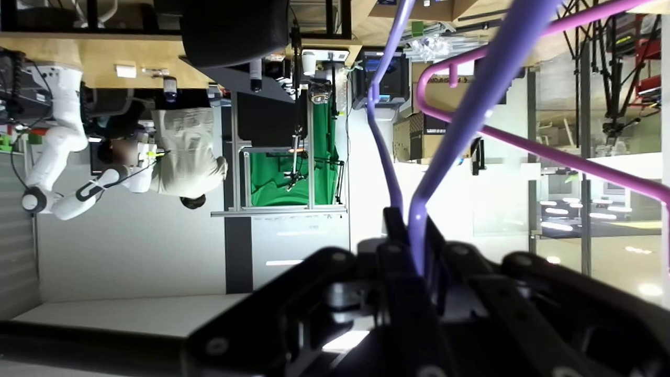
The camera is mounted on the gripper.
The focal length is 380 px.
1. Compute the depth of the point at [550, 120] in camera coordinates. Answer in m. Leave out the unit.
4.692
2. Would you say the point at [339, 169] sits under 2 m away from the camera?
No
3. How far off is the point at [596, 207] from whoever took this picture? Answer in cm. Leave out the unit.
415.1
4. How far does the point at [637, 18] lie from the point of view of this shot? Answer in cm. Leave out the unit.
300.2
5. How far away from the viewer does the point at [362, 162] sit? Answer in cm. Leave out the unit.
447.9
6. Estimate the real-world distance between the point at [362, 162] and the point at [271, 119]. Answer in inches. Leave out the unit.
75.5
